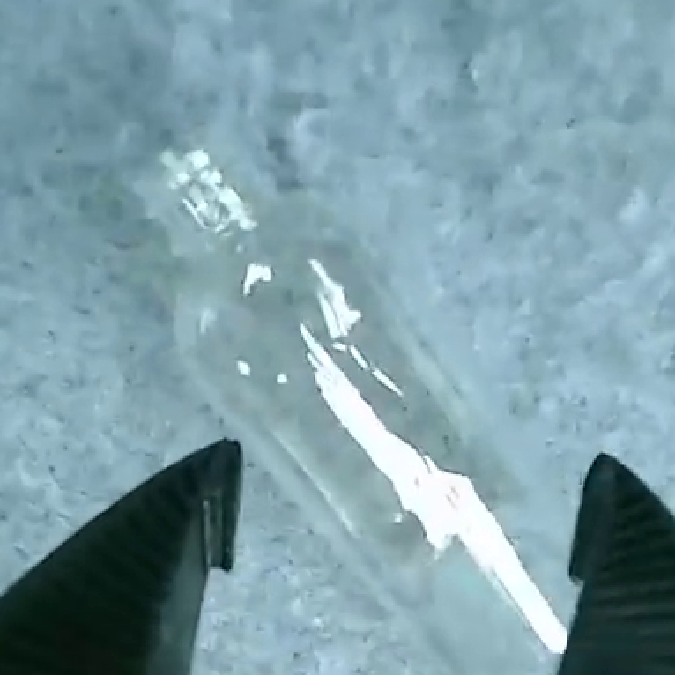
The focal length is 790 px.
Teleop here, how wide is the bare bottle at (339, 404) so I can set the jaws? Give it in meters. about 0.04m
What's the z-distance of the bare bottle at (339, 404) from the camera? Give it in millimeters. about 167mm
